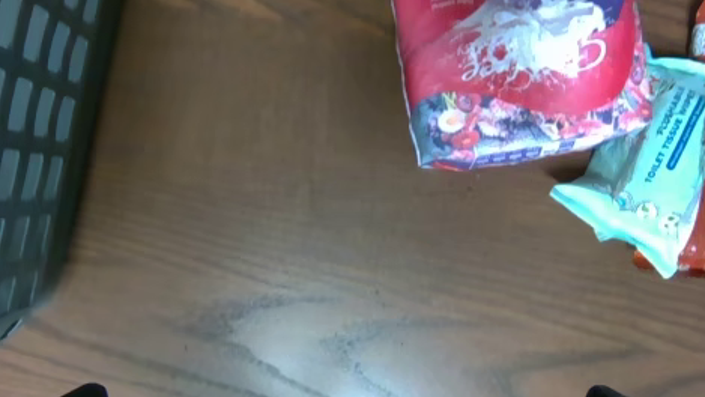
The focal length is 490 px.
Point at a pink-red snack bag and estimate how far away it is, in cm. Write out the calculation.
Pixel: (522, 44)
Opposite edges: (404, 73), (641, 43)
Apparent size = √((641 - 404)² + (73 - 43)²) = 239 px
Real size ≈ 13.2 cm
Depth = focal length × real size / apparent size = 490 × 13.2 / 239 = 27.1 cm
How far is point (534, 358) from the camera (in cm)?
33.5
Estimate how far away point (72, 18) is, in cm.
26.9
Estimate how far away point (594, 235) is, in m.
0.327
